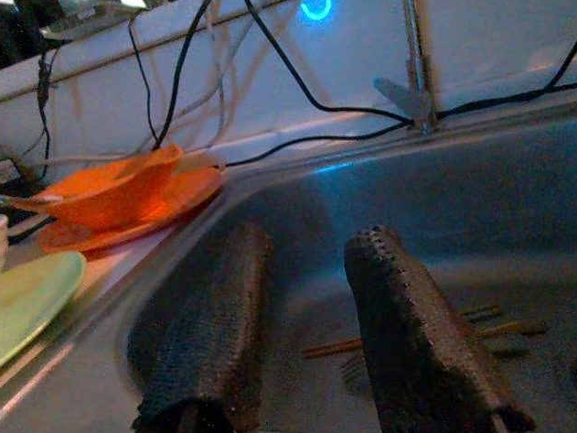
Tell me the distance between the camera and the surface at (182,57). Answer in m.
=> 0.451
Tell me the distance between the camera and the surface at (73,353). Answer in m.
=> 0.220
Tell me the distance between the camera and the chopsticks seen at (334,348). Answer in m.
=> 0.400
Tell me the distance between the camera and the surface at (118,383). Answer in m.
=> 0.189
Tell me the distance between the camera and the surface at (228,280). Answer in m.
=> 0.070
